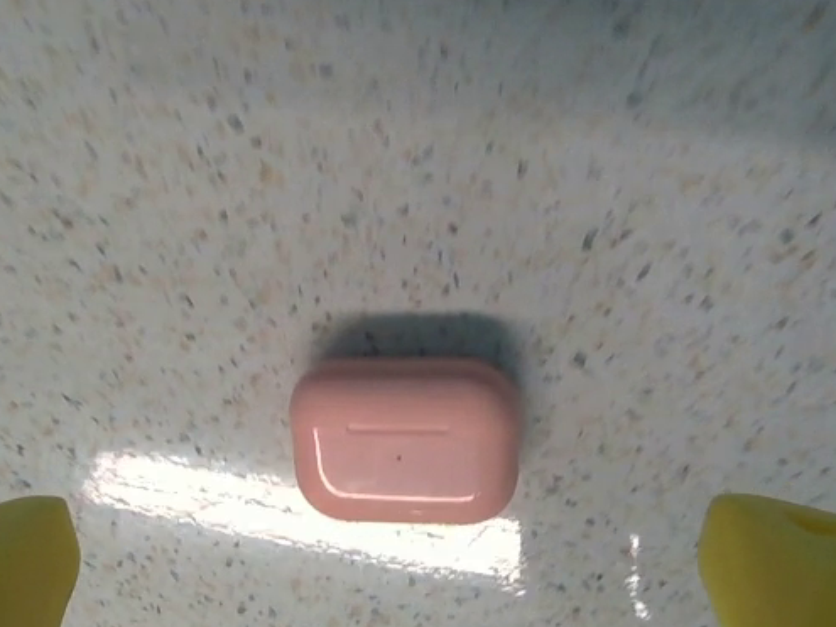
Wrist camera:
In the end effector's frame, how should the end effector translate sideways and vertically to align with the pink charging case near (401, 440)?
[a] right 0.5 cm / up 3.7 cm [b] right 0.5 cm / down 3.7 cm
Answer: [b] right 0.5 cm / down 3.7 cm
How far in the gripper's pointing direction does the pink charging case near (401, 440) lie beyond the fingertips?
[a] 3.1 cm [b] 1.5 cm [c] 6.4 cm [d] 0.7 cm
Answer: [c] 6.4 cm
